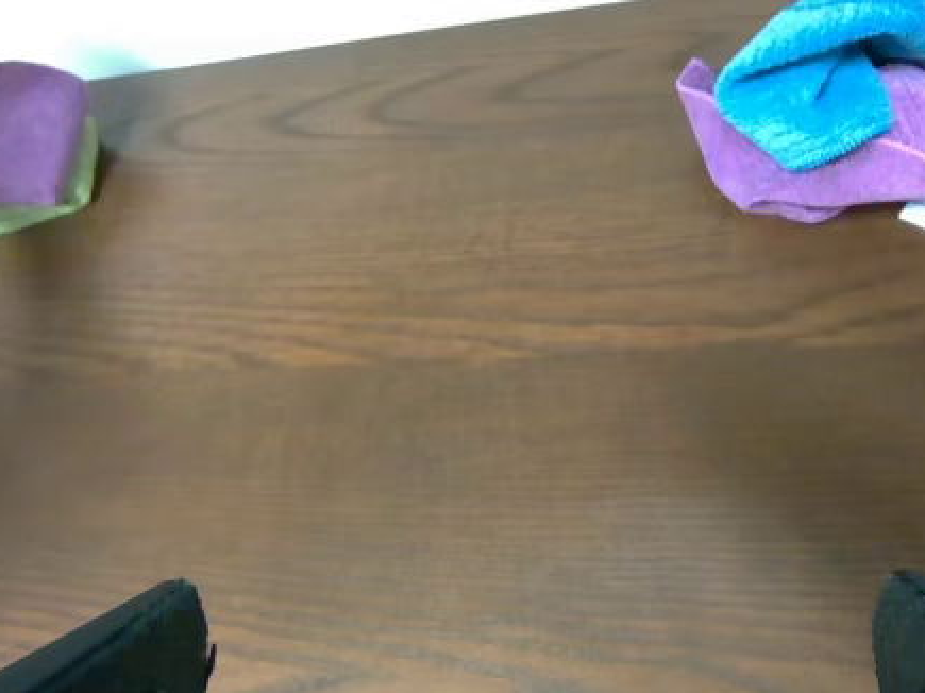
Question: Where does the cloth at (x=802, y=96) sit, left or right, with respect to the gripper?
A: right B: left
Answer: A

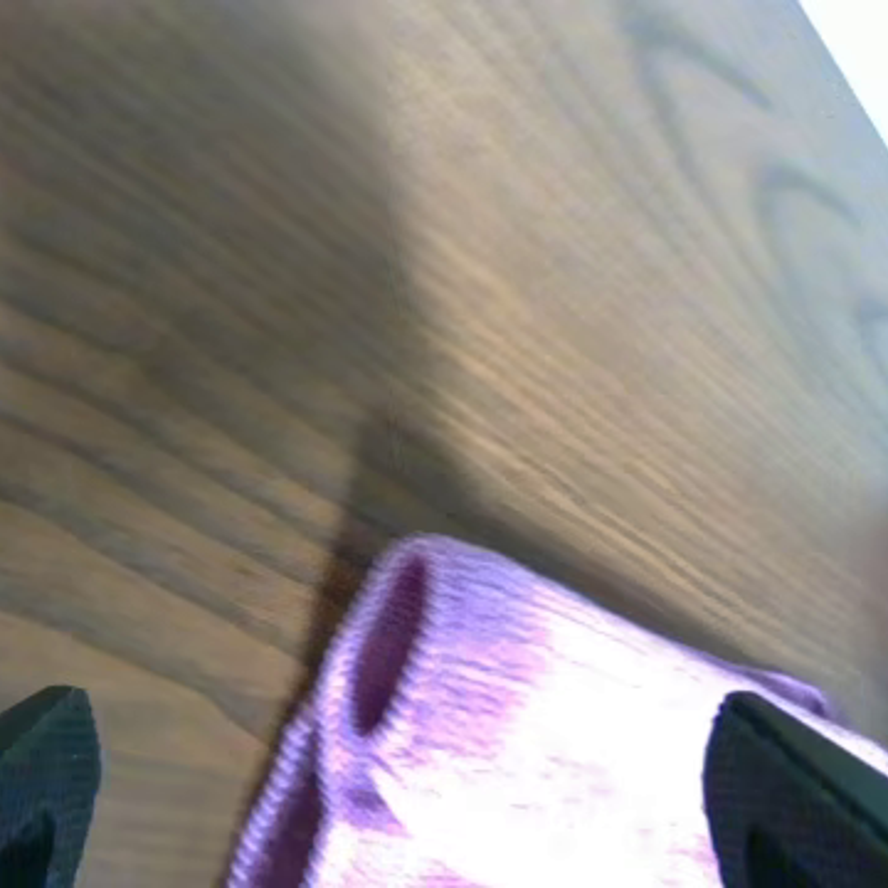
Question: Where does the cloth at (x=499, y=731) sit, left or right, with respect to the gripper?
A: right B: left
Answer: A

